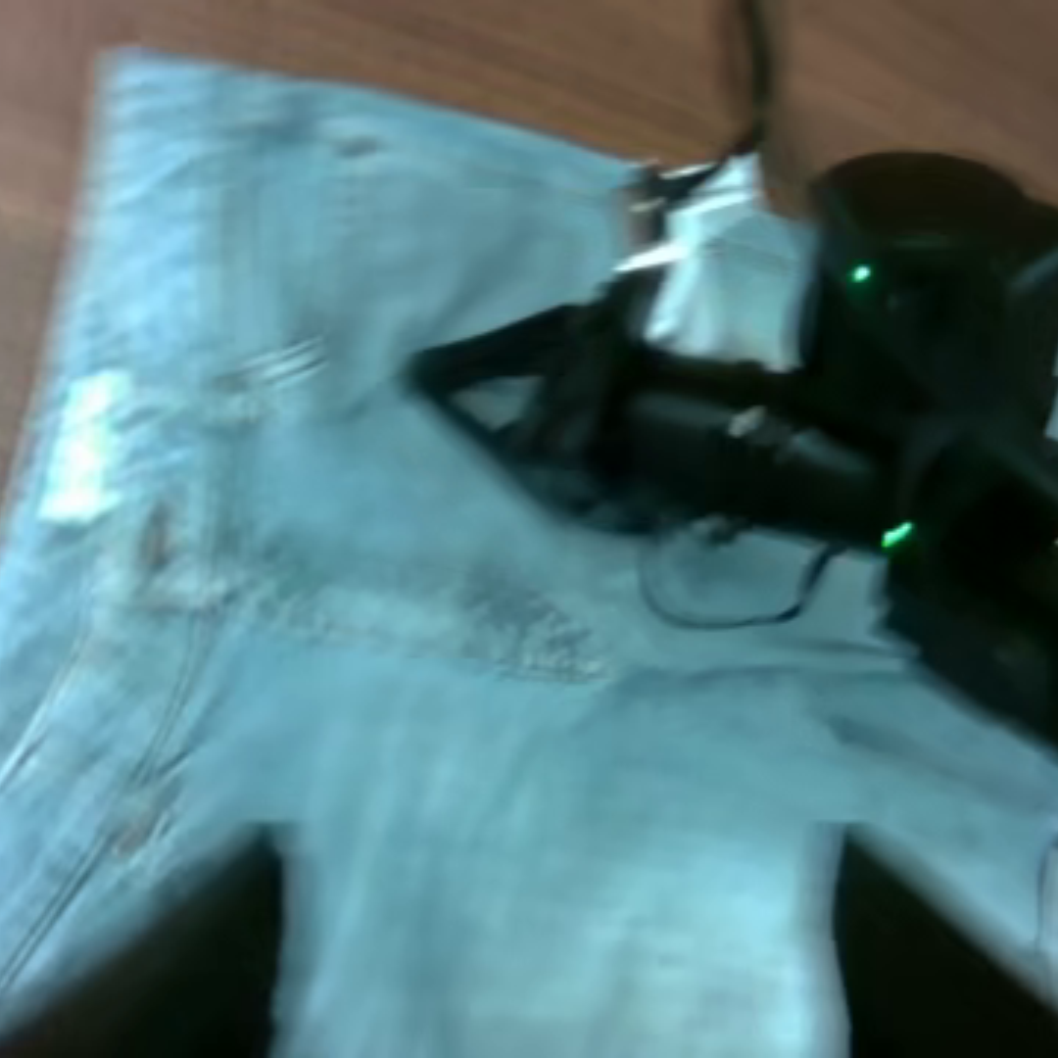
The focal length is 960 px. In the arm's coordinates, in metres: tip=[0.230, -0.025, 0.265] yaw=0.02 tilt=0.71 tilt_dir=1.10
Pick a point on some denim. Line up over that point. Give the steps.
Denim: pixel (301, 636)
Where the gripper would land: (277, 730)
Gap right in the picture ≈ 0.007 m
Gap up in the picture ≈ 0.035 m
Picture right, in the arm's axes = (cos(yaw), sin(yaw)) = (cos(0.02), sin(0.02)) = (1.000, 0.020)
Picture up, in the arm's axes = (-sin(yaw), cos(yaw)) = (-0.020, 1.000)
Move = gap right × picture right + gap up × picture up = 0.007 × (1.000, 0.020) + 0.035 × (-0.020, 1.000) = (0.006, 0.035) m
Goal = tip + move = (0.230, -0.025) + (0.006, 0.035) = (0.236, 0.010) m
Length of the move = √(0.006² + 0.035²) = 0.036 m
Lined up already (within 0.02 m)? 0.036 ≥ 0.02, so no
